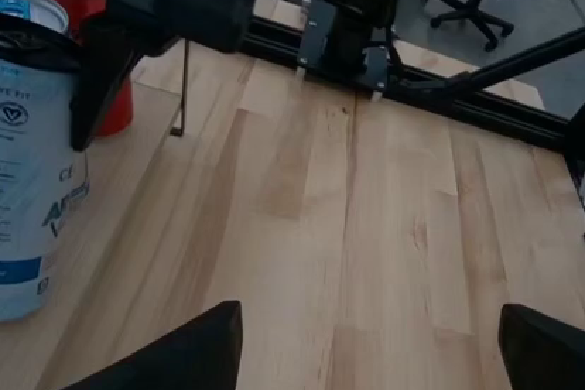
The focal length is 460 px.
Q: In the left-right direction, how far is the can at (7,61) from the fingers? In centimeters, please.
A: Roughly 14.6 centimeters left for the can at (7,61).
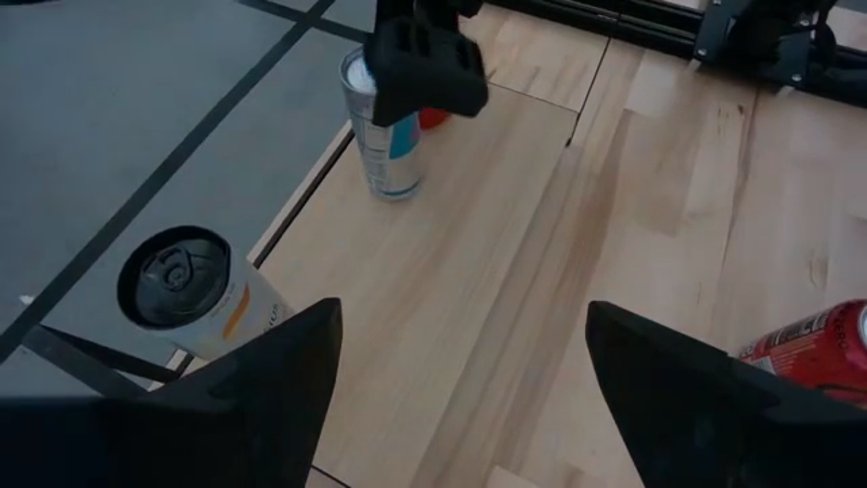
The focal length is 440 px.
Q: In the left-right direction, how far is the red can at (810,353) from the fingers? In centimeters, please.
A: Roughly 24.9 centimeters right for the red can at (810,353).
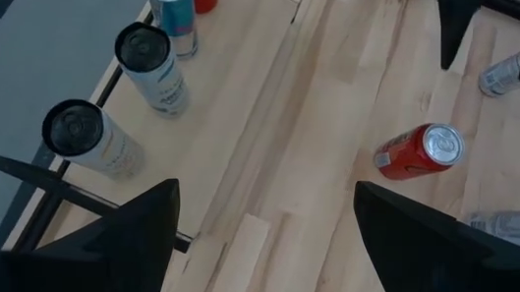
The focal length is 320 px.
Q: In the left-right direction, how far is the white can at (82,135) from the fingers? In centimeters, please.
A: Roughly 15.9 centimeters left for the white can at (82,135).
